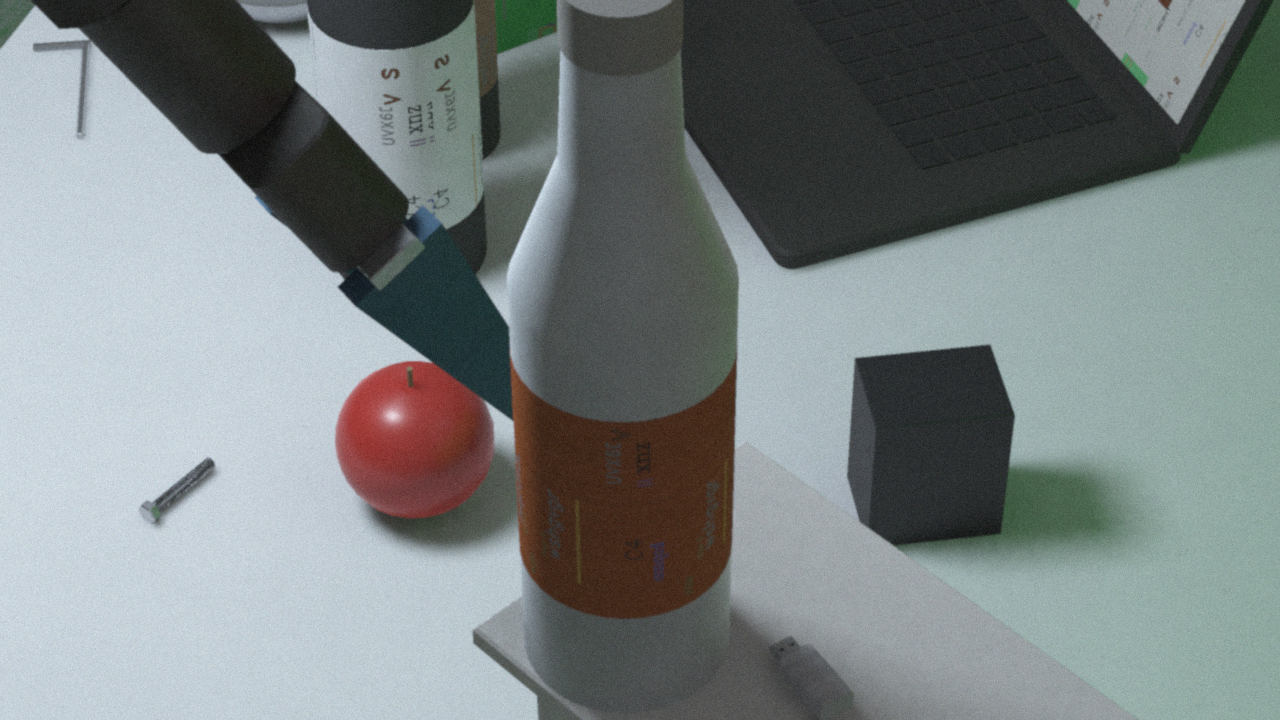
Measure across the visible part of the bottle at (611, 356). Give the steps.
Real size ~ 5.9 cm
Edge pixels: (510, 356), (736, 356)
Size in pixels = 736 - 510 = 226 px
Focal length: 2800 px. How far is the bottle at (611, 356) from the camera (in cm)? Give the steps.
Depth = focal length * real size / size in pixels = 2800 * 5.9 / 226 = 73.1 cm
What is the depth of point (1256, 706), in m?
1.17
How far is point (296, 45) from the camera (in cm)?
150.9
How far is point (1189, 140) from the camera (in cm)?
141.9
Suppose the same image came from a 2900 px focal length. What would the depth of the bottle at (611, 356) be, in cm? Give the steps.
Depth = focal length * real size / size in pixels = 2900 * 5.9 / 226 = 75.7 cm
